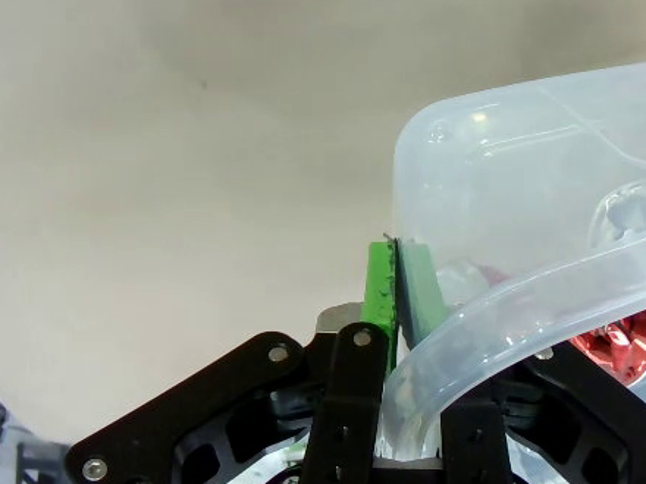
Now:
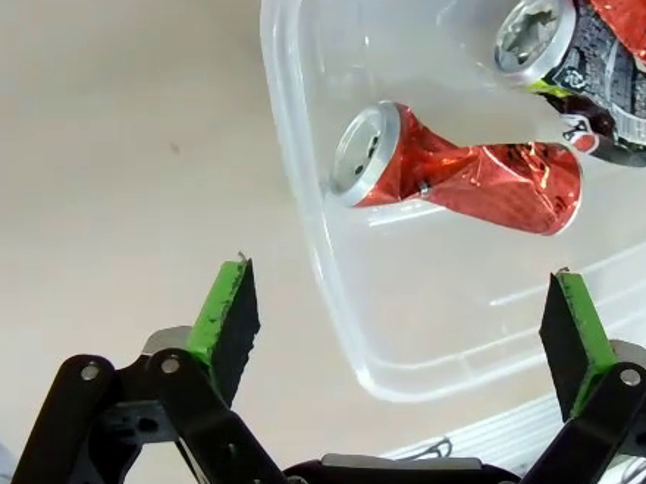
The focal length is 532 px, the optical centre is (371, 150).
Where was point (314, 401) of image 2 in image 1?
[320, 305]
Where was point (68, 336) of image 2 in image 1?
[17, 203]
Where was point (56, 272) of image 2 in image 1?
[2, 111]
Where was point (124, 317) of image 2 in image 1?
[80, 174]
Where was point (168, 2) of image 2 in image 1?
out of view
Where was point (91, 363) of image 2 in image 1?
on the gripper
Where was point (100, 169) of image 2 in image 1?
out of view
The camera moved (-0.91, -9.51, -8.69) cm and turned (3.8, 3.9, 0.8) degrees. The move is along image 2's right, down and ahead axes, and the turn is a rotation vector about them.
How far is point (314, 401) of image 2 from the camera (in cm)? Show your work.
In image 1: (320, 305)
Lens distortion: too large to triangulate
Estimated depth: about 47.2 cm
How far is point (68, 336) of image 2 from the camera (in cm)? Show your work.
In image 1: (17, 203)
Lens distortion: too large to triangulate
Estimated depth: about 37.3 cm
